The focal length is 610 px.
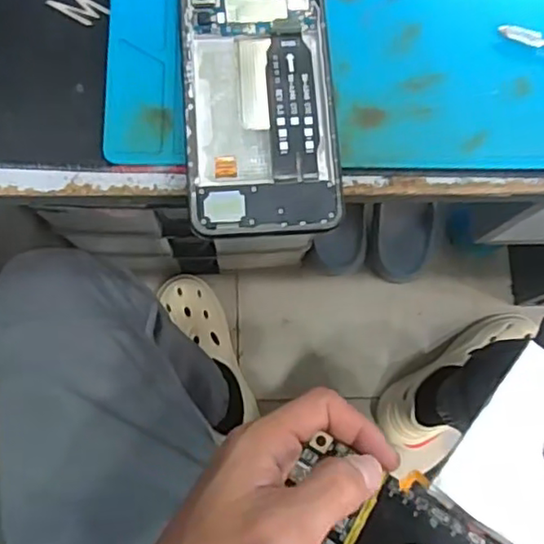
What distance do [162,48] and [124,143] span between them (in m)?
0.056

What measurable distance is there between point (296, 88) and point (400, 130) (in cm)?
6.0

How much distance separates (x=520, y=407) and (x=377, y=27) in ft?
0.686

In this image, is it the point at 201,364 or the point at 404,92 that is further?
the point at 201,364

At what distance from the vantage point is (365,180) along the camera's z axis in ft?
1.063

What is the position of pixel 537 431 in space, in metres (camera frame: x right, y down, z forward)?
(0.111, 0.067, 0.257)

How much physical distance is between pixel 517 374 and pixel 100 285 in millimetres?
381

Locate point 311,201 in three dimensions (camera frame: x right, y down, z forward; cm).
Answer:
(2.0, -3.5, 30.6)

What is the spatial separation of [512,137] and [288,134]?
0.124 metres

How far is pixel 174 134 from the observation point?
1.044 feet

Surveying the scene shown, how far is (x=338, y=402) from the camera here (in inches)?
11.32

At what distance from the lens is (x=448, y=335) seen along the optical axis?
103.9cm

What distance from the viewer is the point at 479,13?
337 mm

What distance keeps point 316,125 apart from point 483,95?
0.313ft

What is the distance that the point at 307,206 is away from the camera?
0.305 meters

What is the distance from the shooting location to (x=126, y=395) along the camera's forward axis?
0.477m

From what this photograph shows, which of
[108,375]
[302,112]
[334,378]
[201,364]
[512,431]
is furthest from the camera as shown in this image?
[334,378]

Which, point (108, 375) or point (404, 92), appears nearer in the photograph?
point (404, 92)

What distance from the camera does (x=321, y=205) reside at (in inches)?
12.02

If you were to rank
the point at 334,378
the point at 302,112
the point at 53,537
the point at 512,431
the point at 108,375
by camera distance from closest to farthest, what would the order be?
the point at 512,431, the point at 302,112, the point at 53,537, the point at 108,375, the point at 334,378

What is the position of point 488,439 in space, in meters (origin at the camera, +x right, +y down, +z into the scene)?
(0.092, 0.071, 0.262)

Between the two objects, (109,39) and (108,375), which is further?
(108,375)

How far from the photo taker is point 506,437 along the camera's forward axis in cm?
26.0
